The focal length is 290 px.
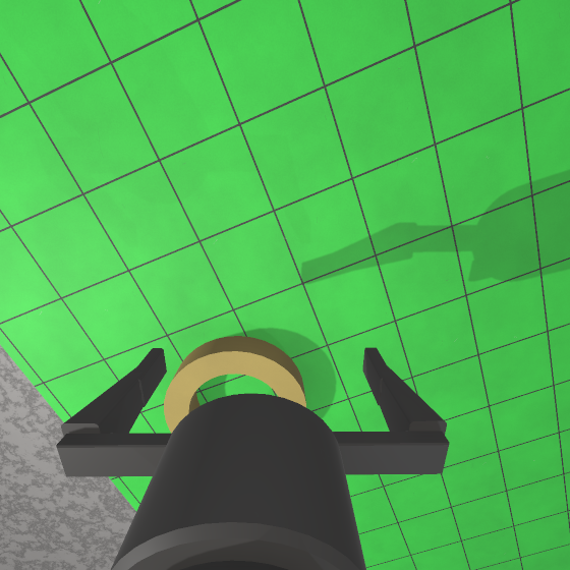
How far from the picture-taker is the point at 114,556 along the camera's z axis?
1.563 metres

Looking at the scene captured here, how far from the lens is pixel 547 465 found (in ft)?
0.979

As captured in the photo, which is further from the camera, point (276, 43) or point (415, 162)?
point (415, 162)

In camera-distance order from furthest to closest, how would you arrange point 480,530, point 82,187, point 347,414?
point 480,530, point 347,414, point 82,187

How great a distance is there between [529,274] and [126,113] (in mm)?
318

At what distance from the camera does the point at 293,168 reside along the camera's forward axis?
0.202m

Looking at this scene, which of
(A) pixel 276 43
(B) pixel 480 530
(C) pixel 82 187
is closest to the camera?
(A) pixel 276 43

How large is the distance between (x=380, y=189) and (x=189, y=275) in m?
0.155

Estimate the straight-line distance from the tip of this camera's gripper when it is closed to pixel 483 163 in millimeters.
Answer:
202

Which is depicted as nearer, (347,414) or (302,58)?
(302,58)

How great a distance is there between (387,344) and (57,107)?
29.3 centimetres

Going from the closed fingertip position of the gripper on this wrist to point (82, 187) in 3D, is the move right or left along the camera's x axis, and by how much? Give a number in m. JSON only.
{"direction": "left", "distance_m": 0.129}

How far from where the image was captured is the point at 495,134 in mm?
199

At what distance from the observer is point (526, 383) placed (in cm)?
26.5

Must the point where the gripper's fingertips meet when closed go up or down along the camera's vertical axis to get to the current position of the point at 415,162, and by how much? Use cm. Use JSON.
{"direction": "up", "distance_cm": 12.7}

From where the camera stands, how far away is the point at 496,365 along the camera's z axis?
0.846ft

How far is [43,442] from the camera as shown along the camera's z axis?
1.308 m

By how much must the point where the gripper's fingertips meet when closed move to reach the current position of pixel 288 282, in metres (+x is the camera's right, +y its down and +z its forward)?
(0.014, -0.043, 0.067)

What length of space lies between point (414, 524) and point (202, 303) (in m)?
0.339

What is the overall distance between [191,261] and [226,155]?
0.263ft

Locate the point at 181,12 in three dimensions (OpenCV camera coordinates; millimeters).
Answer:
(-62, -162, 173)

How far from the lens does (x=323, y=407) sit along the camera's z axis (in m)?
0.267

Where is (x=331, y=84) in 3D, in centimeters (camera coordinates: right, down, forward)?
(3.0, -12.9, 18.7)

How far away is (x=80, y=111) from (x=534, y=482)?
20.58 inches

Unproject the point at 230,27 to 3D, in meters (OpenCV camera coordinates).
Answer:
(-0.033, -0.156, 0.176)

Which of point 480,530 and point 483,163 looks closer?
point 483,163

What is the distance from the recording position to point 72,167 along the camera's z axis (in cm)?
19.7
